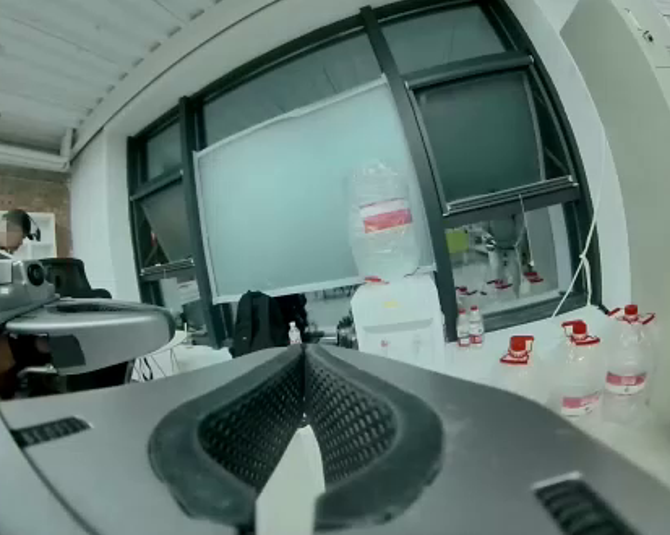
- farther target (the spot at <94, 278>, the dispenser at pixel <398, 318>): the spot at <94, 278>
